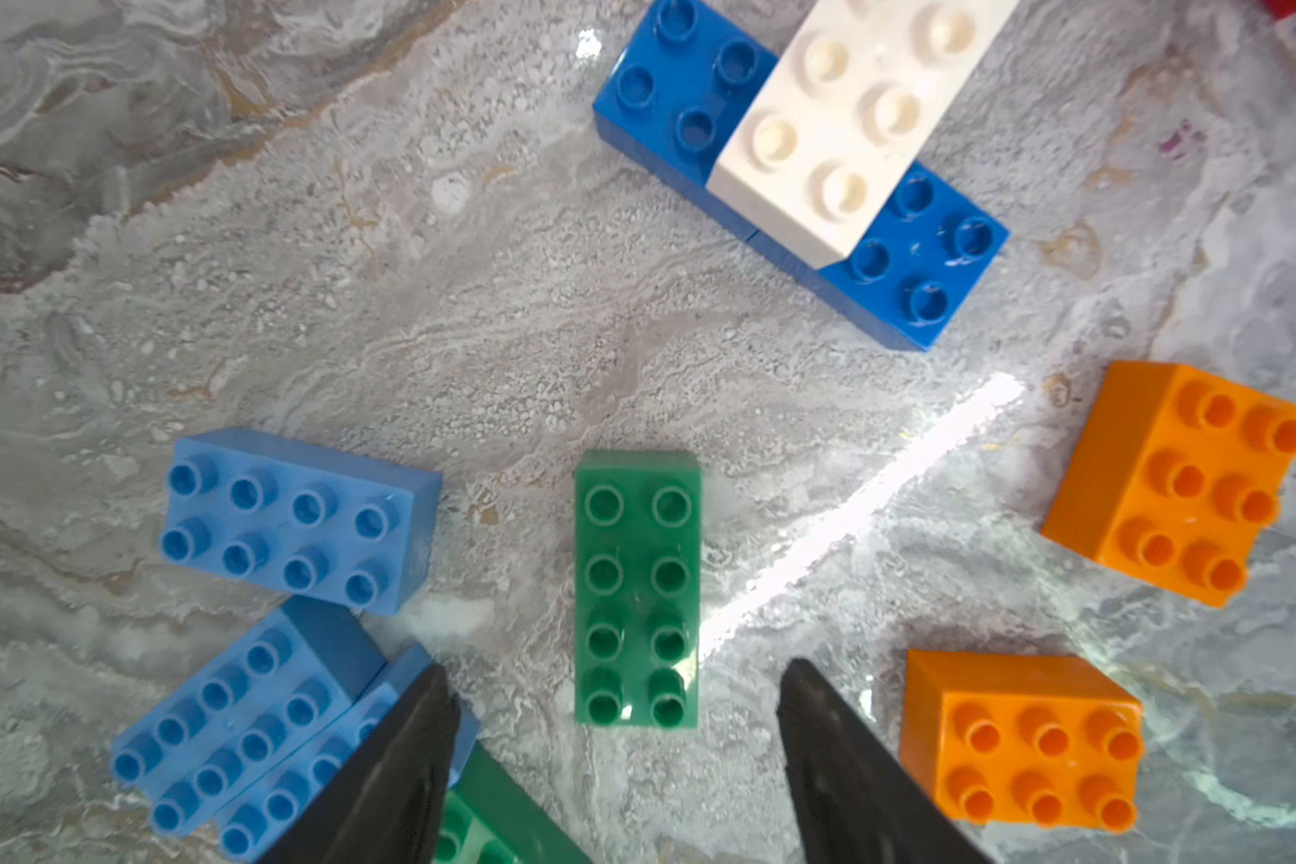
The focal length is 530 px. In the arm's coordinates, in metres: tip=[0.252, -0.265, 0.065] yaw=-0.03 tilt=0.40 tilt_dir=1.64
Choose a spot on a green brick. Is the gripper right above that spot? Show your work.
Green brick: at (637, 515)
Where the gripper would land: (625, 594)
Gap right in the picture ≈ 0.003 m
Gap up in the picture ≈ 0.018 m
Picture right, in the arm's axes = (cos(yaw), sin(yaw)) = (cos(-0.03), sin(-0.03)) = (1.000, -0.030)
Picture up, in the arm's axes = (-sin(yaw), cos(yaw)) = (0.030, 1.000)
Move = gap right · picture right + gap up · picture up = 0.003 · (1.000, -0.030) + 0.018 · (0.030, 1.000) = (0.004, 0.018) m
Target = tip + move = (0.252, -0.265) + (0.004, 0.018) = (0.256, -0.247) m
Distance to move = √(0.004² + 0.018²) = 0.018 m
Lined up (within 0.02 m)? 0.018 < 0.02, so yes
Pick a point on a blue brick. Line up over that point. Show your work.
Blue brick: at (300, 518)
Where the gripper would land: (625, 594)
Gap right in the picture ≈ -0.080 m
Gap up in the picture ≈ 0.018 m
Picture right, in the arm's axes = (cos(yaw), sin(yaw)) = (cos(-0.03), sin(-0.03)) = (1.000, -0.030)
Picture up, in the arm's axes = (-sin(yaw), cos(yaw)) = (0.030, 1.000)
Move = gap right · picture right + gap up · picture up = -0.080 · (1.000, -0.030) + 0.018 · (0.030, 1.000) = (-0.079, 0.020) m
Target = tip + move = (0.252, -0.265) + (-0.079, 0.020) = (0.173, -0.245) m
Distance to move = √((-0.079)² + 0.020²) = 0.081 m
Lined up already (within 0.02 m)? 0.081 ≥ 0.02, so no
